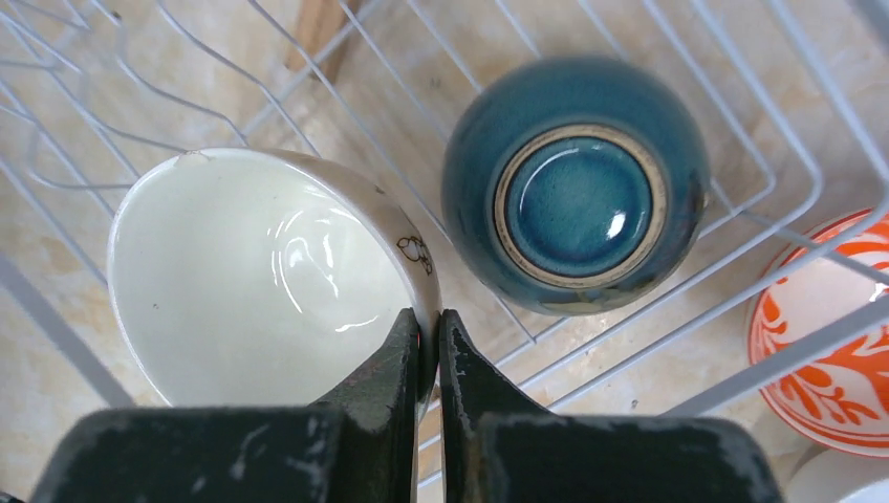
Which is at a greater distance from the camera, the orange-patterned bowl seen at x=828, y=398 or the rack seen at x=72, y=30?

The farther one is the rack.

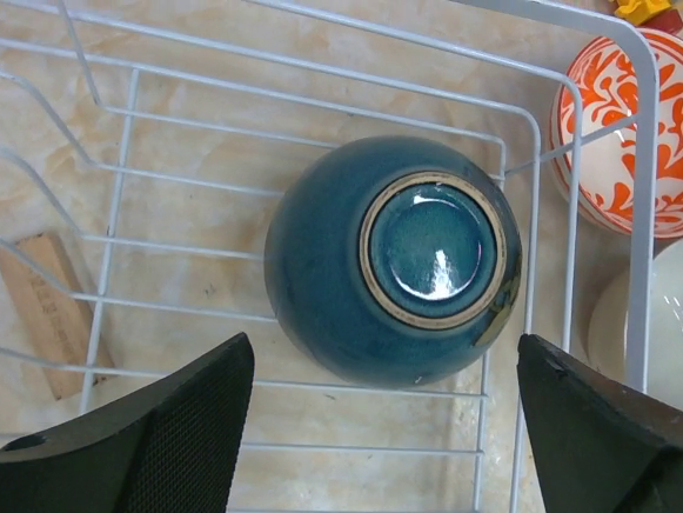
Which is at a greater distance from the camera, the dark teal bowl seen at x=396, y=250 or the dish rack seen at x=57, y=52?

The farther one is the dish rack.

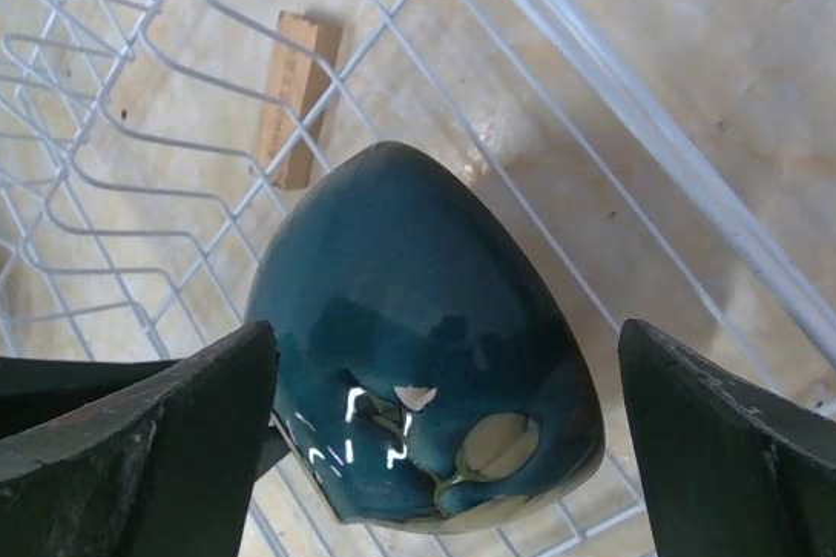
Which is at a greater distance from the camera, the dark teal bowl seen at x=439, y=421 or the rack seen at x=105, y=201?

The farther one is the rack.

